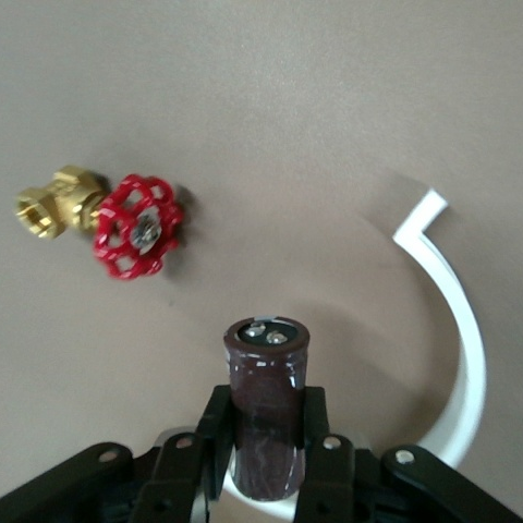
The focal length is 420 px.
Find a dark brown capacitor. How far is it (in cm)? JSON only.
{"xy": [268, 398], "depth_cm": 14.0}
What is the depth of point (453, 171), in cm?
18.6
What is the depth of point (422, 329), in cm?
20.2
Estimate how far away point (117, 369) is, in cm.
24.9
